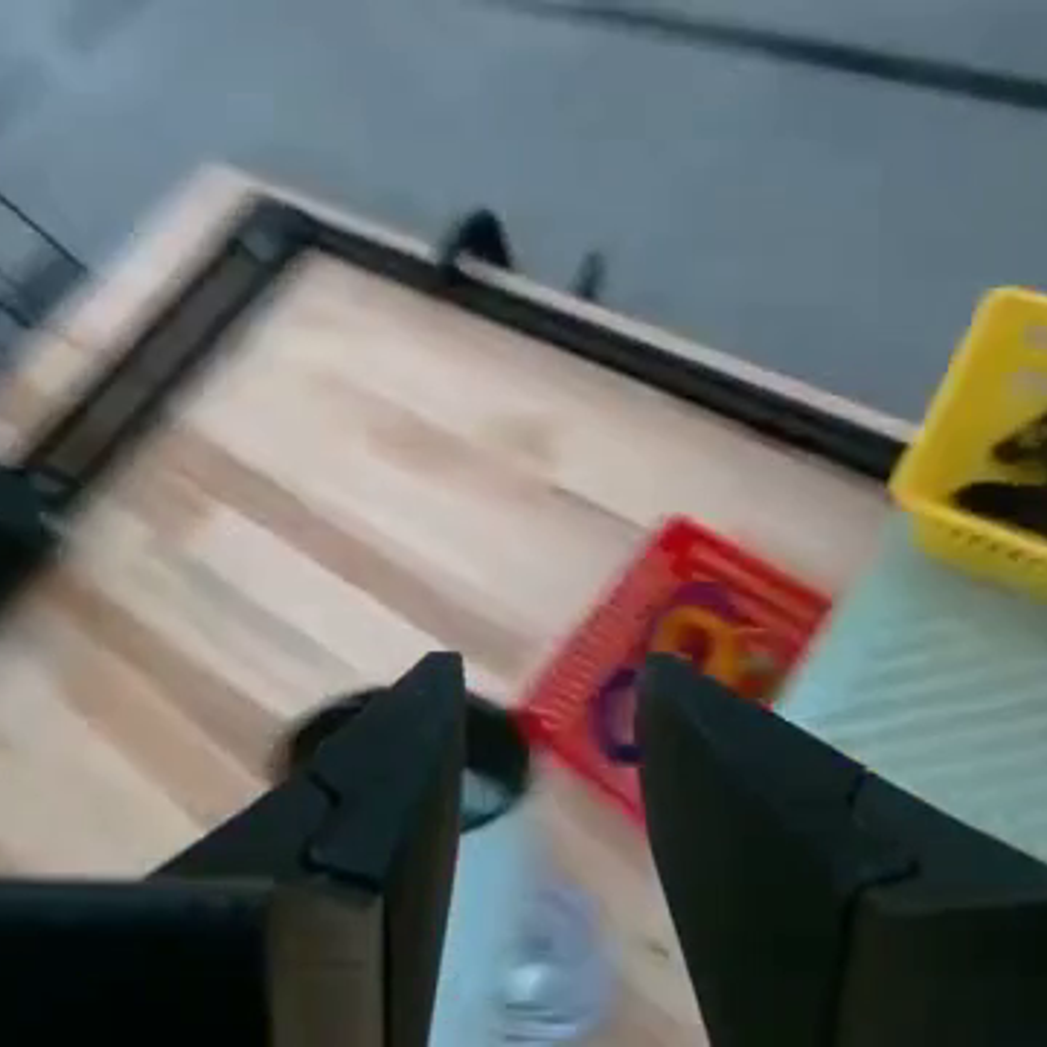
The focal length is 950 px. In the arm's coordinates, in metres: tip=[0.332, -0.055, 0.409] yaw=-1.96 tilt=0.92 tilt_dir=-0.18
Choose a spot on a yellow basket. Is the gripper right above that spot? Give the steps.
Yellow basket: pixel (1045, 344)
Where the gripper would land: (713, 994)
Gap right in the image ≈ 0.170 m
Gap up in the image ≈ 0.222 m
Image right, in the arm's axes = (cos(yaw), sin(yaw)) = (cos(-1.96), sin(-1.96)) = (-0.379, -0.925)
Image up, in the arm's axes = (-sin(yaw), cos(yaw)) = (0.925, -0.379)
Move = gap right * image right + gap up * image up = 0.170 * (-0.379, -0.925) + 0.222 * (0.925, -0.379) = (0.141, -0.241) m
New position = tip + move = (0.332, -0.055) + (0.141, -0.241) = (0.473, -0.296) m
Distance to move = sqrt(0.141^2 + (-0.241)^2) = 0.279 m
Lined up (within 0.02 m)? 0.279 >= 0.02, so no
